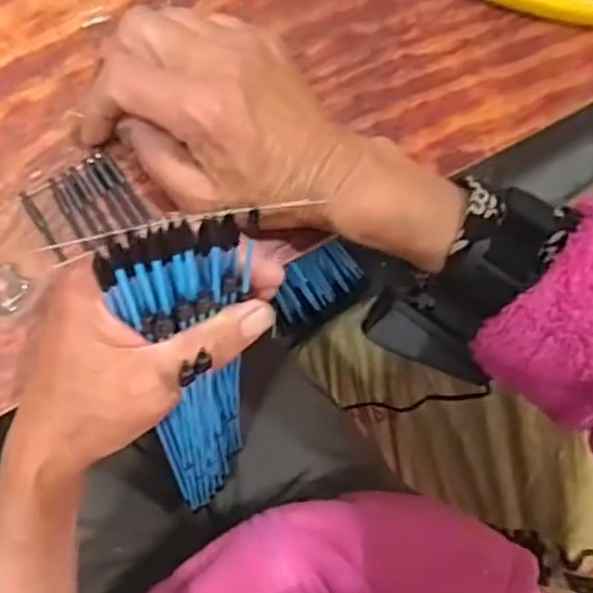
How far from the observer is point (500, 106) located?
1.376 ft

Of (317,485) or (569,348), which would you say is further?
(317,485)

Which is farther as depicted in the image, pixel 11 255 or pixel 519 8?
pixel 519 8

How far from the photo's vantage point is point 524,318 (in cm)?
30.5

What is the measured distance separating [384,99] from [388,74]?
1.5 cm

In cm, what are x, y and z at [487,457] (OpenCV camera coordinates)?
(19.5, 17.3, 69.5)

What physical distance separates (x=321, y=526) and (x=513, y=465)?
31.0 centimetres

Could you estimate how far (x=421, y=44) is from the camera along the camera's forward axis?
0.41m

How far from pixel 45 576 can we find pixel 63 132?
22.9cm

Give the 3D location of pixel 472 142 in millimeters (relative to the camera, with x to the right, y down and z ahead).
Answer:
(97, -85, 409)

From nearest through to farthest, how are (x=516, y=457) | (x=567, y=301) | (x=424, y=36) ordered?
(x=567, y=301) → (x=424, y=36) → (x=516, y=457)

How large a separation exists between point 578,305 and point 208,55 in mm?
198

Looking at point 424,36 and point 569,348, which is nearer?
point 569,348

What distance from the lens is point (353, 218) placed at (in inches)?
13.01

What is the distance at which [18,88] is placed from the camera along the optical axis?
33.5cm

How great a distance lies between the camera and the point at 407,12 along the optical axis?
1.351 ft

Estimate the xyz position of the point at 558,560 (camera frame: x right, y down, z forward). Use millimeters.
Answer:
(239, 249, 616)

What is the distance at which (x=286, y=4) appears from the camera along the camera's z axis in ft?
1.28

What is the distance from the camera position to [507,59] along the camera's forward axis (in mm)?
428

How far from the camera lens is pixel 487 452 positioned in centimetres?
69.6

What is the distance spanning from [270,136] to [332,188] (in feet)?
0.13

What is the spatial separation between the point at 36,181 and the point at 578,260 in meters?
0.26

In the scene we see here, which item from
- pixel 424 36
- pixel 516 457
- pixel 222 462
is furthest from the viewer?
pixel 516 457
